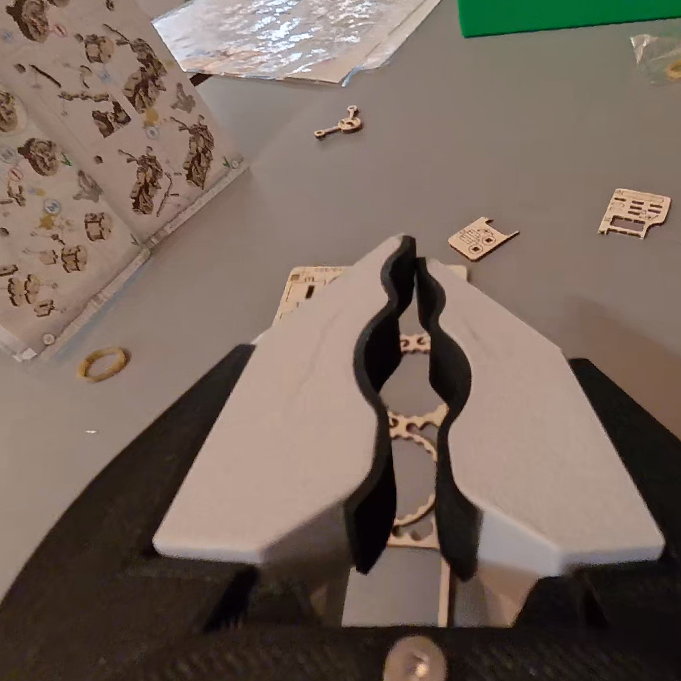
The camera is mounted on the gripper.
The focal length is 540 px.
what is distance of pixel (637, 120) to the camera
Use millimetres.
About 304 mm.

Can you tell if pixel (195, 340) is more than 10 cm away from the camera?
yes

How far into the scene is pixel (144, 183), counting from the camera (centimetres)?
Depth: 32.3 cm.

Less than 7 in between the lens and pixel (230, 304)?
no

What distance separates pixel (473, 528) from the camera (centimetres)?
Looks like 7.1 cm.

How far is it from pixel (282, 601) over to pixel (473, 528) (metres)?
Just about 0.026 m.

